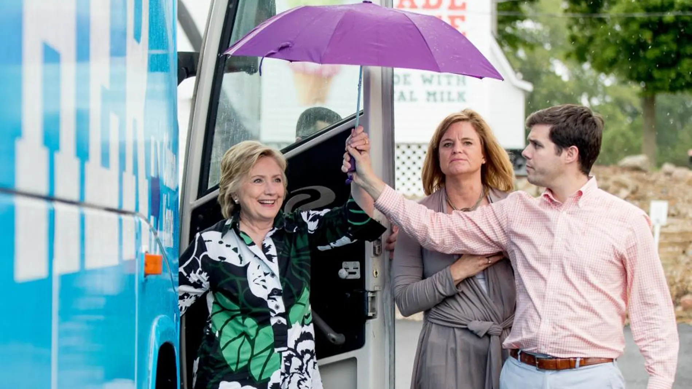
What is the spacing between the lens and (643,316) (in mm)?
3023

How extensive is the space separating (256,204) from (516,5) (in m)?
19.0

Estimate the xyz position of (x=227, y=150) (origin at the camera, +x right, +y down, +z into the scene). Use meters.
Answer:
(-0.55, -0.20, 4.27)

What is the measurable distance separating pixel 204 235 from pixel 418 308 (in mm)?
851

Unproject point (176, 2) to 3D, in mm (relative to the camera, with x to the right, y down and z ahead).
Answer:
(-526, -597, 2861)

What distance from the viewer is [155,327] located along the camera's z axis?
8.00ft

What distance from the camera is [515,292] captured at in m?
3.51

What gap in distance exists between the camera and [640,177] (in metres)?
16.0

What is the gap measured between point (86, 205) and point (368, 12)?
5.99 ft

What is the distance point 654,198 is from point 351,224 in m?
12.9

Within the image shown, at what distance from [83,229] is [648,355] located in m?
2.06

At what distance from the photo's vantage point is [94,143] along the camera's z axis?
1.70 m

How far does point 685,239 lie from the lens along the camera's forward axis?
14.1m

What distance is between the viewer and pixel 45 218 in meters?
1.40

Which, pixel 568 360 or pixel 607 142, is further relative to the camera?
pixel 607 142

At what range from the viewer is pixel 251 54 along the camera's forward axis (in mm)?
3223

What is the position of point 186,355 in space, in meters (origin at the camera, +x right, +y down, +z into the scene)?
(-0.71, 0.72, 4.12)

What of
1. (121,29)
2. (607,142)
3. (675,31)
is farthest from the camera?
(607,142)

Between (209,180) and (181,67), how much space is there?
64 cm

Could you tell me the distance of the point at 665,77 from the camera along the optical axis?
17.3 meters

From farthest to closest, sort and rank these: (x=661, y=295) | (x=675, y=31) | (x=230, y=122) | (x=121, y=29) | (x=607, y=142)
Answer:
(x=607, y=142) → (x=675, y=31) → (x=230, y=122) → (x=661, y=295) → (x=121, y=29)

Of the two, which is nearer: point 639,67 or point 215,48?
point 215,48

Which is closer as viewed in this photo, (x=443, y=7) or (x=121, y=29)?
(x=121, y=29)
